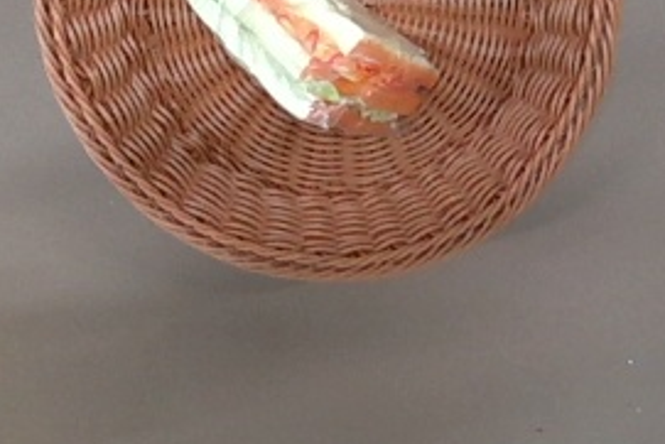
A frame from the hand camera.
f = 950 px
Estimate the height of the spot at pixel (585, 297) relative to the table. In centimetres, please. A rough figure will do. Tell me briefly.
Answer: Its height is 0 centimetres.
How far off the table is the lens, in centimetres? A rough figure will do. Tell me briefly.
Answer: The camera is at 54 centimetres.
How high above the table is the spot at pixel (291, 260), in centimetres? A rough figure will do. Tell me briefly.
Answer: It's 6 centimetres up.
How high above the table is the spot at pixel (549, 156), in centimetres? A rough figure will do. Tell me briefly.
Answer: Its height is 6 centimetres.
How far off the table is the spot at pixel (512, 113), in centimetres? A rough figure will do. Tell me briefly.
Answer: It's 3 centimetres up.
